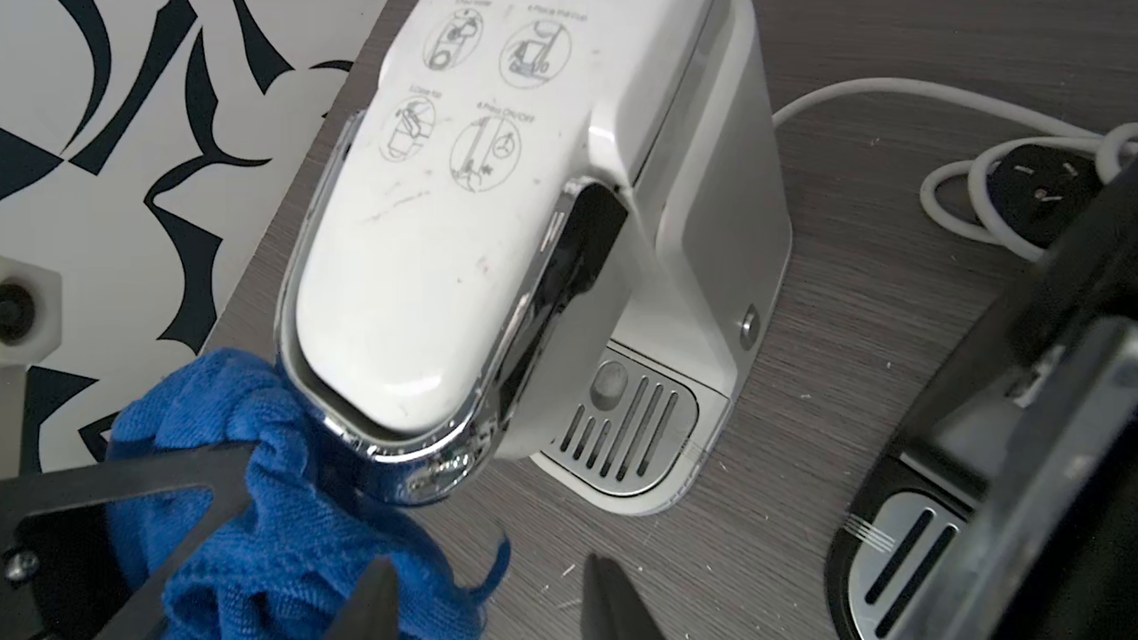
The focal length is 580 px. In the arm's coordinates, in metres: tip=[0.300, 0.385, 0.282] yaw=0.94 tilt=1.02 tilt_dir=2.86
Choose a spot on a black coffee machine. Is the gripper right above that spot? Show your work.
Black coffee machine: at (1095, 563)
Where the gripper would land: (504, 584)
Offset right in the image ≈ 0.081 m
Offset up in the image ≈ 0.002 m
Image right, in the arm's axes = (cos(yaw), sin(yaw)) = (cos(0.94), sin(0.94)) = (0.590, 0.808)
Image up, in the arm's axes = (-sin(yaw), cos(yaw)) = (-0.808, 0.590)
Move = offset right × image right + offset up × image up = 0.081 × (0.590, 0.808) + 0.002 × (-0.808, 0.590) = (0.046, 0.067) m
Target = tip + move = (0.300, 0.385) + (0.046, 0.067) = (0.346, 0.452) m
Length of the move = √(0.046² + 0.067²) = 0.081 m
Lined up (within 0.02 m)? 0.081 ≥ 0.02, so no
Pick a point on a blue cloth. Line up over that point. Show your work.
Blue cloth: at (256, 596)
Where the gripper would land: (504, 584)
Offset right in the image ≈ -0.088 m
Offset up in the image ≈ -0.005 m
Image right, in the arm's axes = (cos(yaw), sin(yaw)) = (cos(0.94), sin(0.94)) = (0.590, 0.808)
Image up, in the arm's axes = (-sin(yaw), cos(yaw)) = (-0.808, 0.590)
Move = offset right × image right + offset up × image up = -0.088 × (0.590, 0.808) + (-0.005) × (-0.808, 0.590) = (-0.048, -0.074) m
Target = tip + move = (0.300, 0.385) + (-0.048, -0.074) = (0.252, 0.311) m
Length of the move = √((-0.048)² + (-0.074)²) = 0.088 m
Lined up already (within 0.02 m)? 0.088 ≥ 0.02, so no
